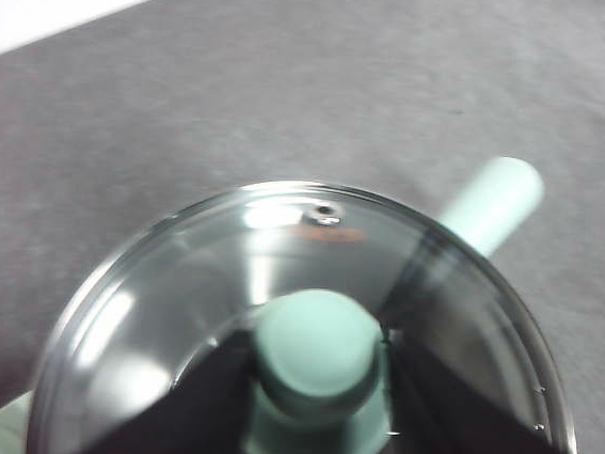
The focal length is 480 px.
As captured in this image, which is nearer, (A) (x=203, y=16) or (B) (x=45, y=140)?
(B) (x=45, y=140)

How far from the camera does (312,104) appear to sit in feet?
1.371

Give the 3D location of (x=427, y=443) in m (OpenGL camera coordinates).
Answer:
(0.022, -0.038, -0.085)

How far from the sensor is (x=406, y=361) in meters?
0.097

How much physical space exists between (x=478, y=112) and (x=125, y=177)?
11.83 inches

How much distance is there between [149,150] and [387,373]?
31.6 centimetres

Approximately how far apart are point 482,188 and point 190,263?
14.0cm

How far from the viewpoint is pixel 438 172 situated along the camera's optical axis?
1.266ft

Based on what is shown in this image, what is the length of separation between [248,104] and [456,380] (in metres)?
0.358

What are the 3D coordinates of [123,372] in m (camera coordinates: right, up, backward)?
(-0.058, -0.047, -0.161)

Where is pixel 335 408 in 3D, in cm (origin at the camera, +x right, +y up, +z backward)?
(0.7, -4.0, -10.7)

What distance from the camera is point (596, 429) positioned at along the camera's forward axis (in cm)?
28.6

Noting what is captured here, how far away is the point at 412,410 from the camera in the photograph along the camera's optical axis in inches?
3.63

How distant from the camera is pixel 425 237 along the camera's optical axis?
0.599ft

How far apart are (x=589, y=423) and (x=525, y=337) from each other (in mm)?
179

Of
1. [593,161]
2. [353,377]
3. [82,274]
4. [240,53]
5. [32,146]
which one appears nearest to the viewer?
[353,377]

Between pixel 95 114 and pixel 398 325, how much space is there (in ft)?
1.056

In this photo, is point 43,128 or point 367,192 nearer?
point 367,192

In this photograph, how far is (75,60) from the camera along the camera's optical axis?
16.83 inches

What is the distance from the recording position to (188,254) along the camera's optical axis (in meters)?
0.177

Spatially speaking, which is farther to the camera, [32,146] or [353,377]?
[32,146]

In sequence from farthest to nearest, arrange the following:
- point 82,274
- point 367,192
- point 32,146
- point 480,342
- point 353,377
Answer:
point 32,146
point 82,274
point 367,192
point 480,342
point 353,377

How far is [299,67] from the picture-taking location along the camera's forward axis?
0.442 metres
